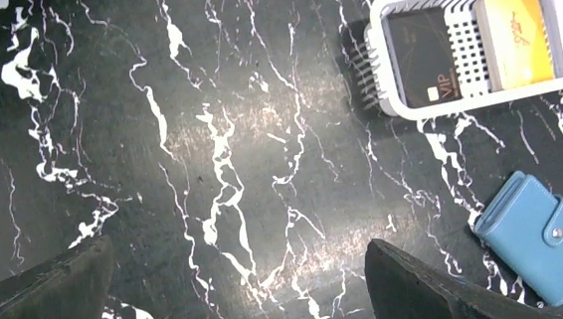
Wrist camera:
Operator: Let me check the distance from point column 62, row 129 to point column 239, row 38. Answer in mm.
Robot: That's roughly 165 mm.
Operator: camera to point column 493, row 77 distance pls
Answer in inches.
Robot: 16.2 in, roughly.
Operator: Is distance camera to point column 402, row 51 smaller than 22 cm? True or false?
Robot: false
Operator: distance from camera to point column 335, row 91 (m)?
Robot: The camera is 0.389 m from point column 335, row 91.
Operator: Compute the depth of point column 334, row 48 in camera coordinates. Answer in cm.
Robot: About 39.3 cm from the camera.
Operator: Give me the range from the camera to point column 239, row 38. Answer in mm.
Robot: 373 mm.
